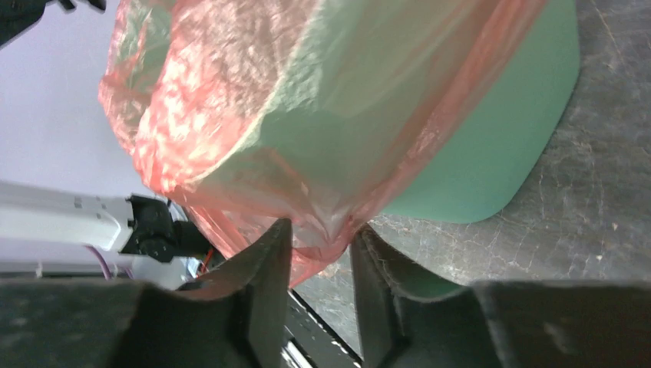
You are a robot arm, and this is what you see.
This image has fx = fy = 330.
fingers to the trash bag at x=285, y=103 how far
Answer: About 2.8 inches straight-line.
